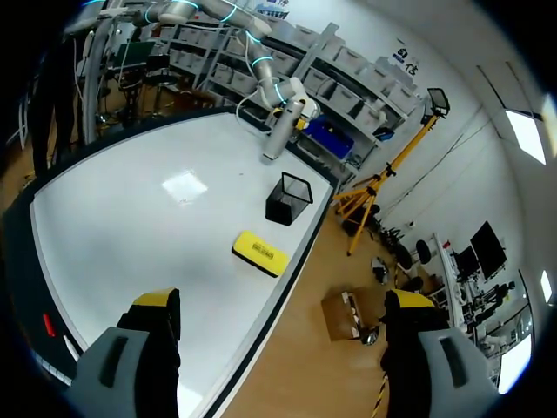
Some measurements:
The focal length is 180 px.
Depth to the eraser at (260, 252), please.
about 349 millimeters
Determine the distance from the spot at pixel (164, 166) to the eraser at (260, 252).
about 322 millimeters
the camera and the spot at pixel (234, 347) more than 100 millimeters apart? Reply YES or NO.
YES
